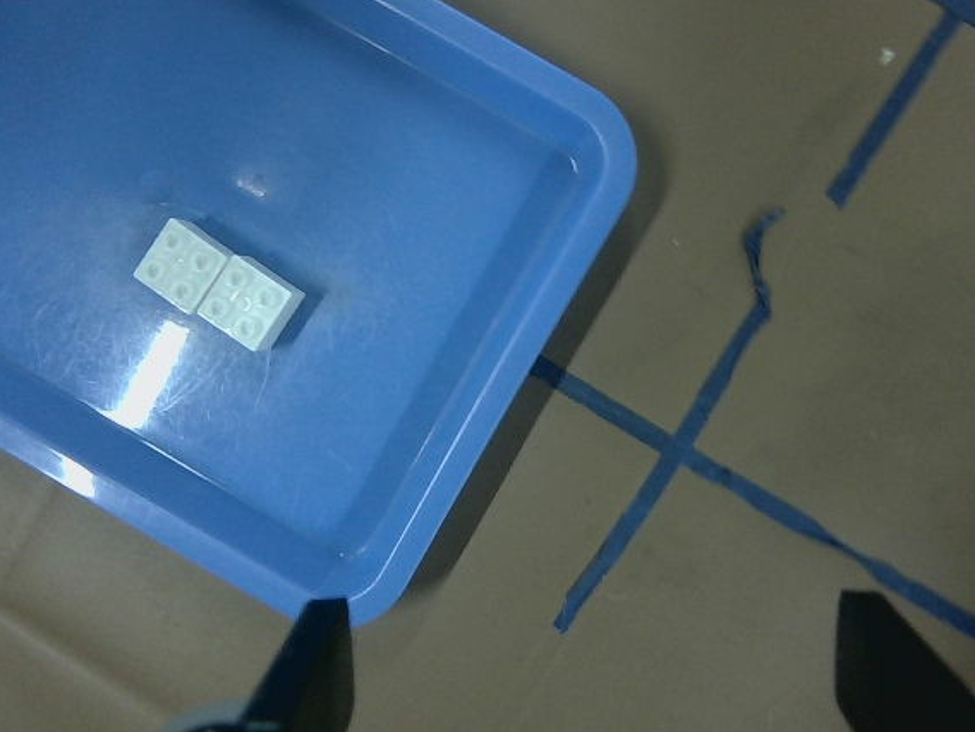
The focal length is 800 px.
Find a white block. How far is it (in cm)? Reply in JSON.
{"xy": [181, 263], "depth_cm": 35.8}
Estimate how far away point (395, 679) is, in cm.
38.0
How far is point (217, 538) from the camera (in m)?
0.354
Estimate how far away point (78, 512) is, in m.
0.386
